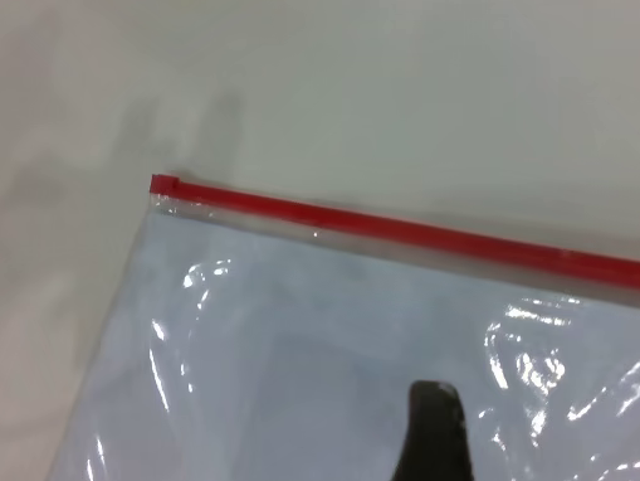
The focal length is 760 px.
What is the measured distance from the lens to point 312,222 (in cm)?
34.0

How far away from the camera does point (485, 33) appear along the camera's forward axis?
1.034 ft

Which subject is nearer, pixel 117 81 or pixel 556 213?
pixel 556 213

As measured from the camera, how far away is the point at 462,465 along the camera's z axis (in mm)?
98

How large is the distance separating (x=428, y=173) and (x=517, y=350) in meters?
0.083

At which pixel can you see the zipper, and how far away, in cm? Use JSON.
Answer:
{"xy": [443, 241], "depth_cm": 29.9}

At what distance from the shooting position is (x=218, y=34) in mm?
414

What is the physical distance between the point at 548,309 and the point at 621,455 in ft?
0.172

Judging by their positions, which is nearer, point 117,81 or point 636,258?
point 636,258

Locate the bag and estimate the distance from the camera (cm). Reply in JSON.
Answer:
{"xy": [317, 356], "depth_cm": 31.8}

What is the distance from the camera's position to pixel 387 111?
0.333 metres

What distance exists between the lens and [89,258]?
1.386ft

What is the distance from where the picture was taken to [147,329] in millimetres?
380

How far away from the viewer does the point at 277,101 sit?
374mm

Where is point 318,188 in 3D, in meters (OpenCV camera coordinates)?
(-0.001, -0.024, 0.343)

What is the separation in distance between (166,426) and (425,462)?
275 millimetres

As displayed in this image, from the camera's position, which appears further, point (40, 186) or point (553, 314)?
point (40, 186)

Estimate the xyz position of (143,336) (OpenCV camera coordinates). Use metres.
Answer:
(-0.086, 0.047, 0.380)

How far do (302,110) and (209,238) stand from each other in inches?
3.03
